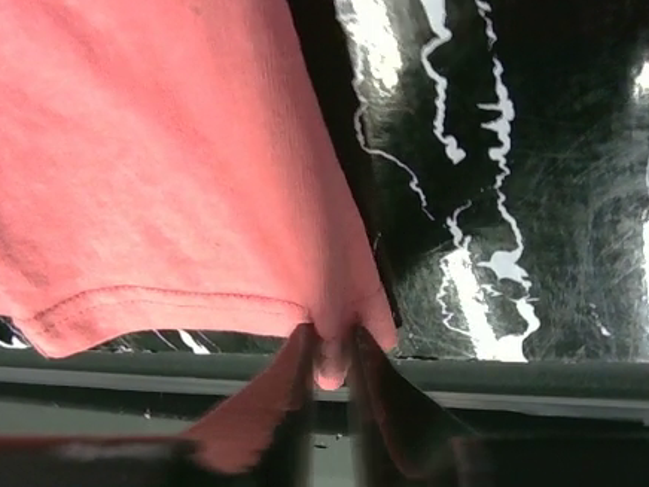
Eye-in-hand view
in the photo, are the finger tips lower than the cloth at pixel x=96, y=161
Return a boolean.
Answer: True
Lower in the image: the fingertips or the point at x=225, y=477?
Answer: The point at x=225, y=477
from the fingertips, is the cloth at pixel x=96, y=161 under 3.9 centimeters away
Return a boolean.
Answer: False
